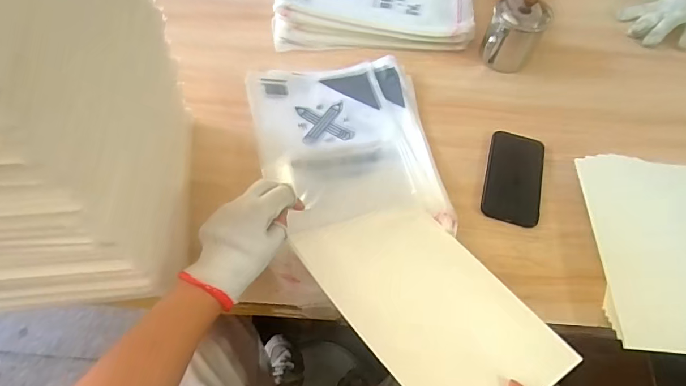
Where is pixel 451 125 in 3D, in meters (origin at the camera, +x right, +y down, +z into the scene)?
(0.166, -0.104, 0.658)

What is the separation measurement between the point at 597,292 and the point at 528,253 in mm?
88

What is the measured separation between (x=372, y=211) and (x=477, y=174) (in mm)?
174

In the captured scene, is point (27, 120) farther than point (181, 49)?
No

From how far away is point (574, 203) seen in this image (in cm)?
57.6

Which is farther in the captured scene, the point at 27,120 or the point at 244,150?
the point at 244,150

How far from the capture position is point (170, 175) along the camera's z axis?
469mm

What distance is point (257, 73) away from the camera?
64.7 centimetres

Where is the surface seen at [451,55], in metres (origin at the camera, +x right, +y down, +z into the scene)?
(0.181, -0.230, 0.717)

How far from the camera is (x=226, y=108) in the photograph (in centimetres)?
64.3

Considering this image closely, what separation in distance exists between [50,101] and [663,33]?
886mm

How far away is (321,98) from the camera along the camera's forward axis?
2.142 ft

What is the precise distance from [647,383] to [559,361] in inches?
20.95

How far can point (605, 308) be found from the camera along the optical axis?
1.698 feet

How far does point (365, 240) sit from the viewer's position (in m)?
0.52

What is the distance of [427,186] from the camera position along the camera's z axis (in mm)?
568

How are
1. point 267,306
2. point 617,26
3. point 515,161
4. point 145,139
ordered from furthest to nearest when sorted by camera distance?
point 617,26 > point 515,161 > point 267,306 > point 145,139

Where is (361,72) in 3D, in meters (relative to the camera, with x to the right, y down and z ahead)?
(0.029, -0.191, 0.679)

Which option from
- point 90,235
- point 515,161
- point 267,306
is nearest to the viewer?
point 90,235

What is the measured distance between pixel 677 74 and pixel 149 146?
0.84 metres

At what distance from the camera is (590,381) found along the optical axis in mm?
850

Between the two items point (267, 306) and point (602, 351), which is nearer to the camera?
point (267, 306)

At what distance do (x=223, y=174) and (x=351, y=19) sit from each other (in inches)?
13.42
